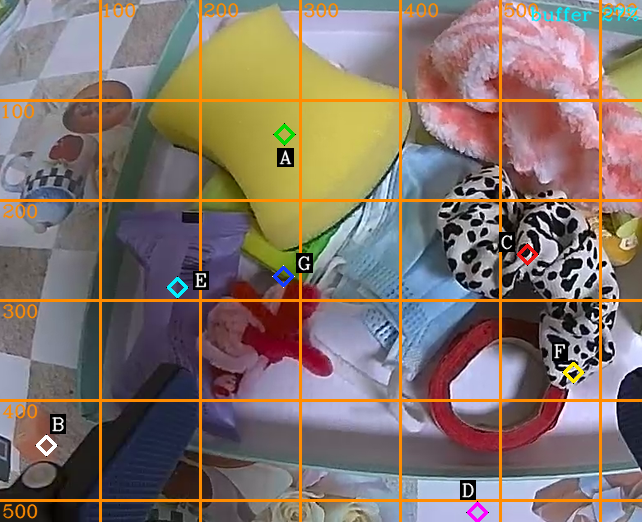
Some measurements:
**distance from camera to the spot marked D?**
18.6 centimeters

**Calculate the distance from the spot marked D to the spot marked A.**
17.1 centimeters

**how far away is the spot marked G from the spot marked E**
4.4 centimeters

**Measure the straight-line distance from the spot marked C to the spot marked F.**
4.8 centimeters

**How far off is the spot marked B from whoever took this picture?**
22.2 centimeters

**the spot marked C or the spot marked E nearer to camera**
the spot marked C

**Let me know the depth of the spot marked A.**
18.6 centimeters

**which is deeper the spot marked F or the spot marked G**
the spot marked G

